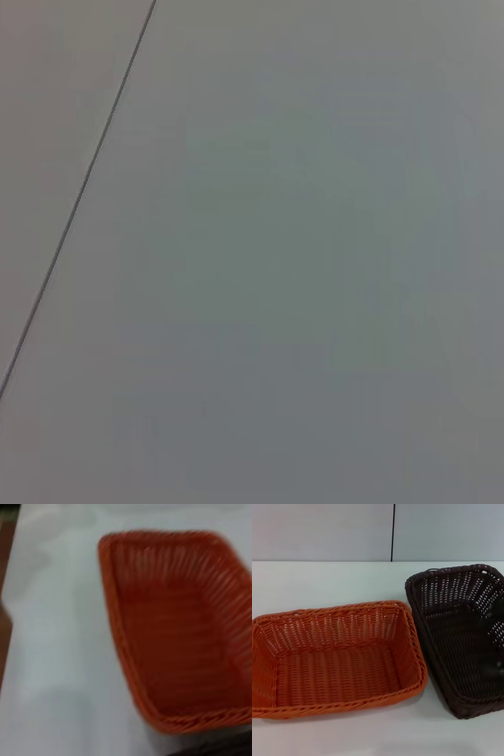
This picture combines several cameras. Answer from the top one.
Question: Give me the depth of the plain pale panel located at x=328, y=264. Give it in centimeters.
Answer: About 50.6 centimeters from the camera.

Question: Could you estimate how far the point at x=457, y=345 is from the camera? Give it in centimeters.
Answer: It's 46.1 centimeters away.

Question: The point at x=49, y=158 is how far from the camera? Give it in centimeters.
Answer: Its depth is about 60.5 centimeters.

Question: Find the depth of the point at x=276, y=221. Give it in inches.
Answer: The point at x=276, y=221 sits about 20.9 inches away.

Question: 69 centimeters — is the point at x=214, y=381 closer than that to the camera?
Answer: yes

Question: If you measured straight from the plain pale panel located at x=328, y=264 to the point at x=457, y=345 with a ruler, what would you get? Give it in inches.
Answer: approx 4.2 inches

